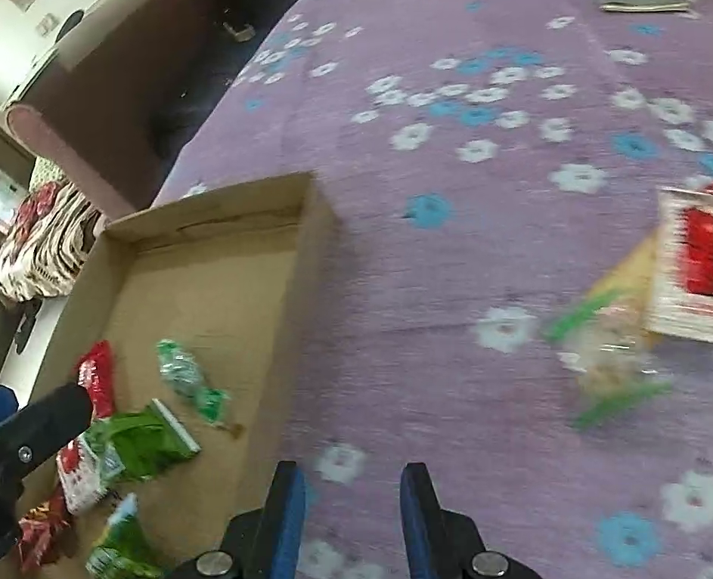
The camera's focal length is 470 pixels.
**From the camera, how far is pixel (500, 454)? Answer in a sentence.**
Looking through the camera, pixel (500, 454) is about 0.168 metres away.

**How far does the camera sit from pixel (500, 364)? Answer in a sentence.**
Pixel (500, 364) has a depth from the camera of 0.189 metres.

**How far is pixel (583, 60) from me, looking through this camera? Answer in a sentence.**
The camera's distance to pixel (583, 60) comes out to 0.265 metres.

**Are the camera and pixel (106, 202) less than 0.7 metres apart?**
No.

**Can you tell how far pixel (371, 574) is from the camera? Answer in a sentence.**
By my estimate, pixel (371, 574) is 0.162 metres from the camera.

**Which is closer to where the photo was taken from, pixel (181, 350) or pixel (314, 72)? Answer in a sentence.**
In this photo, of pixel (181, 350) and pixel (314, 72), the one closer to the camera is pixel (181, 350).

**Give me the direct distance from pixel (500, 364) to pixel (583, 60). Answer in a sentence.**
distance from pixel (500, 364) to pixel (583, 60) is roughly 0.227 metres

